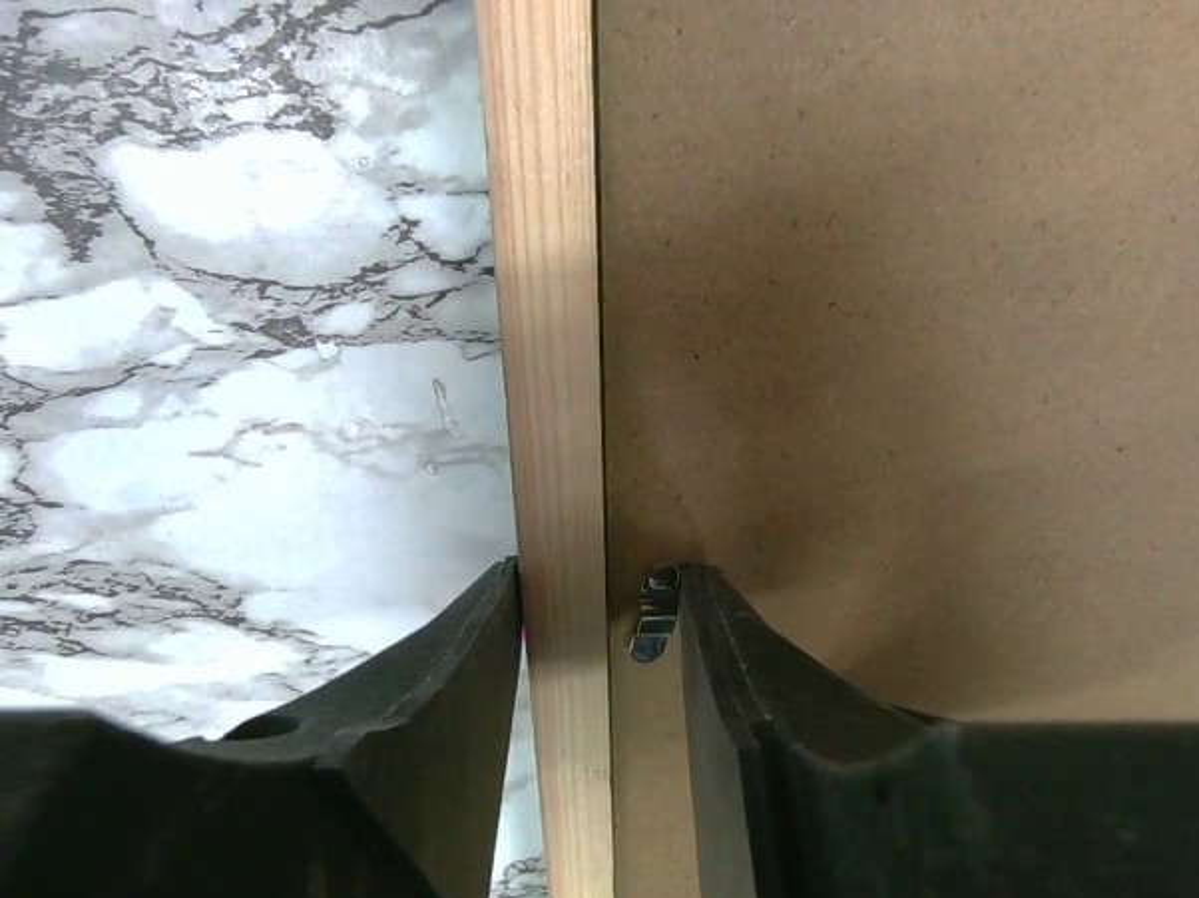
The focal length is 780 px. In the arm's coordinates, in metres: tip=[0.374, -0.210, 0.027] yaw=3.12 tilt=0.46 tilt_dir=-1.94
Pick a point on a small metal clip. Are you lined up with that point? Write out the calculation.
Small metal clip: pixel (662, 588)
Where the gripper would land: (609, 585)
Offset right in the image ≈ 0.010 m
Offset up in the image ≈ -0.001 m
Image right, in the arm's axes = (cos(yaw), sin(yaw)) = (cos(3.12), sin(3.12)) = (-1.000, 0.022)
Image up, in the arm's axes = (-sin(yaw), cos(yaw)) = (-0.022, -1.000)
Move = offset right · image right + offset up · image up = 0.010 · (-1.000, 0.022) + (-0.001) · (-0.022, -1.000) = (-0.010, 0.001) m
Target = tip + move = (0.374, -0.210) + (-0.010, 0.001) = (0.364, -0.209) m
Distance to move = √((-0.010)² + 0.001²) = 0.010 m
Lined up (within 0.02 m)? 0.010 < 0.02, so yes
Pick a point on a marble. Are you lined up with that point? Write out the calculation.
Marble: pixel (253, 447)
Where the gripper would land: (609, 585)
Offset right in the image ≈ -0.062 m
Offset up in the image ≈ 0.029 m
Image right, in the arm's axes = (cos(yaw), sin(yaw)) = (cos(3.12), sin(3.12)) = (-1.000, 0.022)
Image up, in the arm's axes = (-sin(yaw), cos(yaw)) = (-0.022, -1.000)
Move = offset right · image right + offset up · image up = -0.062 · (-1.000, 0.022) + 0.029 · (-0.022, -1.000) = (0.061, -0.030) m
Target = tip + move = (0.374, -0.210) + (0.061, -0.030) = (0.435, -0.240) m
Distance to move = √(0.061² + (-0.030)²) = 0.068 m
Lined up (within 0.02 m)? 0.068 ≥ 0.02, so no
